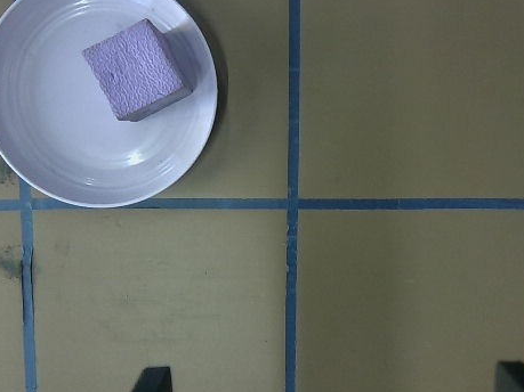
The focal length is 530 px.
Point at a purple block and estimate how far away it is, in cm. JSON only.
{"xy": [138, 67], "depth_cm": 40.6}
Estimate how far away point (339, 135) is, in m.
0.48
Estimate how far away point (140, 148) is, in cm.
47.0
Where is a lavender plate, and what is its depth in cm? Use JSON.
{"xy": [70, 152], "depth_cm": 46.7}
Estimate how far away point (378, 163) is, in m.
0.48
